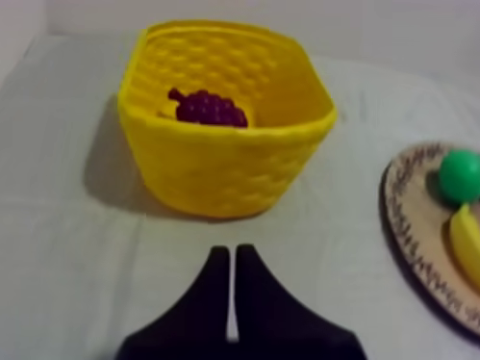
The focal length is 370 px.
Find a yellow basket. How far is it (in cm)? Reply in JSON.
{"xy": [219, 170], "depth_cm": 30.2}
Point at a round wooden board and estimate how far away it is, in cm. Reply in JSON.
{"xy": [416, 216], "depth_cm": 38.3}
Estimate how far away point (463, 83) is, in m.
0.673
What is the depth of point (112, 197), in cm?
36.5
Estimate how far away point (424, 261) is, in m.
0.334
